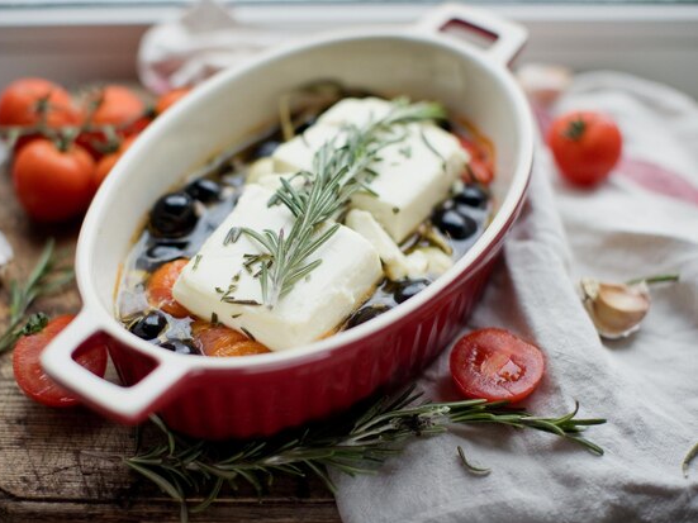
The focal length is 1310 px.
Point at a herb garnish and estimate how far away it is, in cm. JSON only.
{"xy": [326, 446], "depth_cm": 52.2}
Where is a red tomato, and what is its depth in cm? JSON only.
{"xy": [36, 371], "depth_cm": 55.2}
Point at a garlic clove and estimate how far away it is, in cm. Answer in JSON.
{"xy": [616, 307], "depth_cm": 58.3}
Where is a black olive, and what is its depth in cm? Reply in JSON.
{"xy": [172, 215], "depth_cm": 58.2}
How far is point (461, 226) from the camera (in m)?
0.592
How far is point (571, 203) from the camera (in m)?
0.651
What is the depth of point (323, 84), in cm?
66.3
